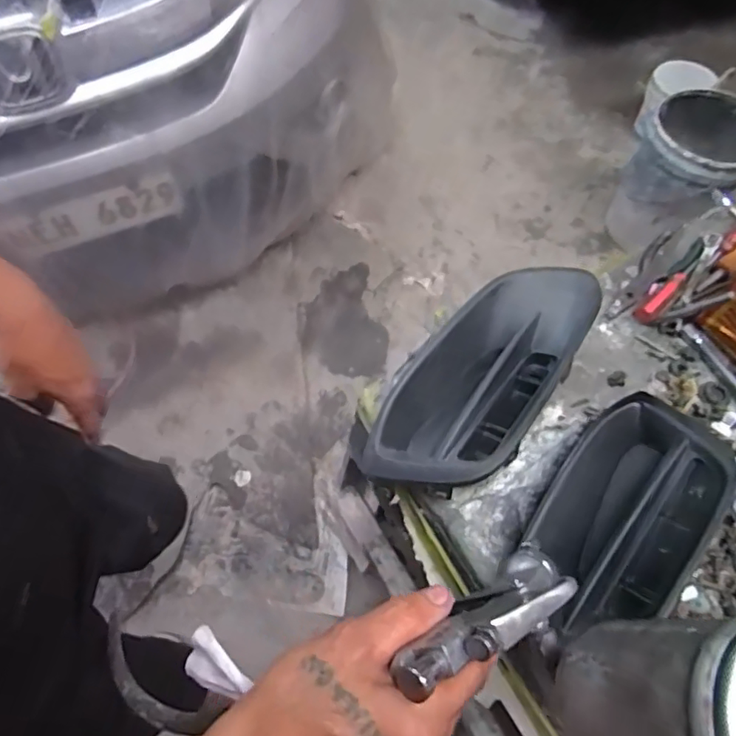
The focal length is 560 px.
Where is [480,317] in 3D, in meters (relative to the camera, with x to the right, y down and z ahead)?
(0.122, -0.055, 0.620)

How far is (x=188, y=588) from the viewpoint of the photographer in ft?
4.006

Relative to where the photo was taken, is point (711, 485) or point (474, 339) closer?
point (711, 485)

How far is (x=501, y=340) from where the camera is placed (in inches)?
24.14

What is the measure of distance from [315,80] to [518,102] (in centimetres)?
98.8

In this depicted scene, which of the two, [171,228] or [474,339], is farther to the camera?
[171,228]

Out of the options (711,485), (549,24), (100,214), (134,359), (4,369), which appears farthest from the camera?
(549,24)

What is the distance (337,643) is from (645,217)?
1.607 meters

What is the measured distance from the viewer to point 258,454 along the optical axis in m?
1.393

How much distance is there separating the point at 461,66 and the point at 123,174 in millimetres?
1483

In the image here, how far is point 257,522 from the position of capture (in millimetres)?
1326

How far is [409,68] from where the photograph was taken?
2082mm

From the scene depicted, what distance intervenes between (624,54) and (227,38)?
154.5 cm

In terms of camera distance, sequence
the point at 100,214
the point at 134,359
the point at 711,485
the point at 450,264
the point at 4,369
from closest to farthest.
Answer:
the point at 4,369, the point at 711,485, the point at 100,214, the point at 134,359, the point at 450,264

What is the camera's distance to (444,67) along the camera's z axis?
214.5 cm

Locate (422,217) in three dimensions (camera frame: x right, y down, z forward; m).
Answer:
(0.167, -0.467, 1.776)

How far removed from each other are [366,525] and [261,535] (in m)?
0.250

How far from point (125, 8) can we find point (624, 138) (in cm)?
154.3

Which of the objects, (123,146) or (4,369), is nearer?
(4,369)

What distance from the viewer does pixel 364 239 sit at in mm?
1709

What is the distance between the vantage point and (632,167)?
5.075ft

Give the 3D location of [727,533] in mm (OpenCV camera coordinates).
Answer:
(342, 158, 549)

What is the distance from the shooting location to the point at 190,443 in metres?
1.383
